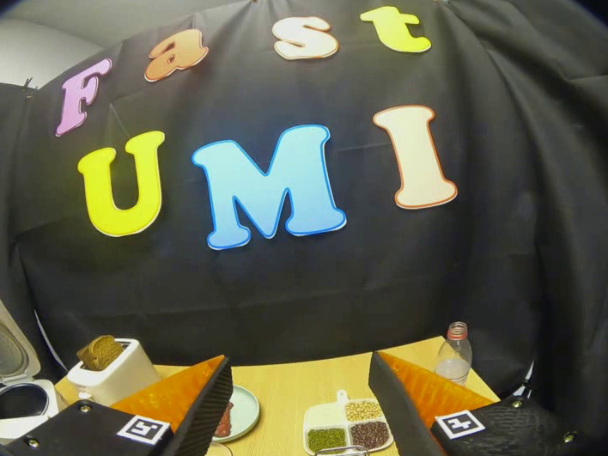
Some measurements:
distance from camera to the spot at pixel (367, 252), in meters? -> 0.630 meters
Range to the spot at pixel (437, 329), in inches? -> 25.0 inches
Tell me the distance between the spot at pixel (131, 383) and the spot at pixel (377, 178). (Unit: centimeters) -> 75.2 centimeters
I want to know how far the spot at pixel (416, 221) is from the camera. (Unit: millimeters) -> 621 millimeters
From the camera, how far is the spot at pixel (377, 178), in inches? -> 24.4 inches
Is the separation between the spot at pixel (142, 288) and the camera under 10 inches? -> no
